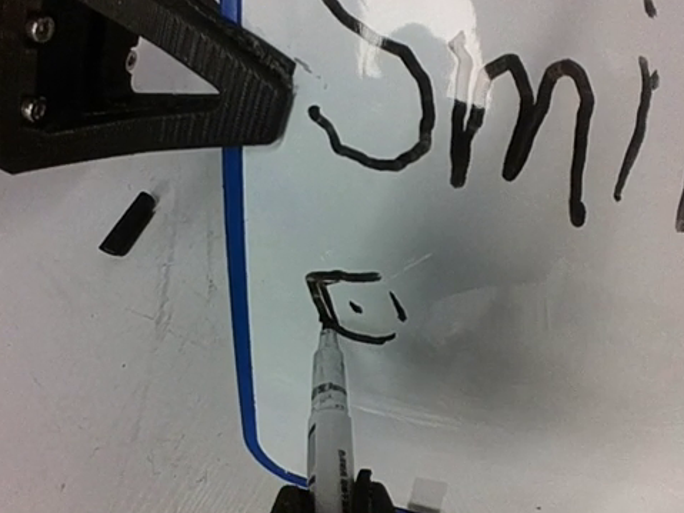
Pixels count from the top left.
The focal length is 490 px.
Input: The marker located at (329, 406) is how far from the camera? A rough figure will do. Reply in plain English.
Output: The camera is separated from the marker located at (329, 406) by 109 millimeters.
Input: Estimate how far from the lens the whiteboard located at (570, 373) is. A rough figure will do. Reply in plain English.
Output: The whiteboard located at (570, 373) has a depth from the camera of 119 millimeters.
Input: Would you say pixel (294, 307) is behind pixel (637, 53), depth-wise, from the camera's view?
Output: Yes.
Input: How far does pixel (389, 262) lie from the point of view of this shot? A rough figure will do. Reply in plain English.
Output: From where the picture was taken, pixel (389, 262) is about 121 millimeters away.
